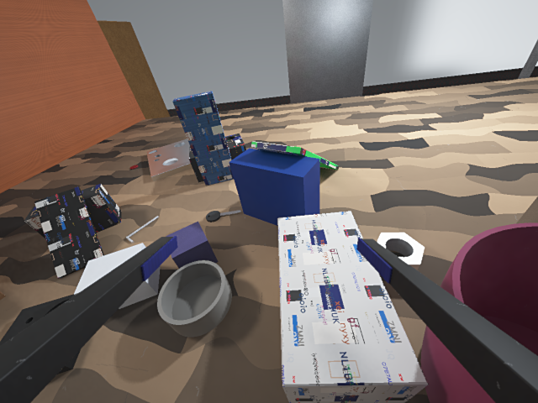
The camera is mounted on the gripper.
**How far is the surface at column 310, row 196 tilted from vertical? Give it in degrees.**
0°

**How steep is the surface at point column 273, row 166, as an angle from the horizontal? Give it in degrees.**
1°

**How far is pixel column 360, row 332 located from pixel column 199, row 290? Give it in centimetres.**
16 cm

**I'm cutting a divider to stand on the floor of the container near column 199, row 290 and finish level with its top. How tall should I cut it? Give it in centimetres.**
2 cm

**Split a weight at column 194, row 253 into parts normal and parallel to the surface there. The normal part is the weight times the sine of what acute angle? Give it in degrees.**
0°

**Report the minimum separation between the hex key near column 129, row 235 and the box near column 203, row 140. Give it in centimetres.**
10 cm

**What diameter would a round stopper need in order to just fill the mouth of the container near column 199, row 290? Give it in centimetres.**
6 cm

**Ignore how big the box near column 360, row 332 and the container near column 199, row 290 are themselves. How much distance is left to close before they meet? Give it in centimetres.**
5 cm

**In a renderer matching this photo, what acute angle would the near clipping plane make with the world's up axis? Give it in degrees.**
37°

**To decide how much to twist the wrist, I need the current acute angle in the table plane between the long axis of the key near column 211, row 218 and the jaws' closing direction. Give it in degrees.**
13°

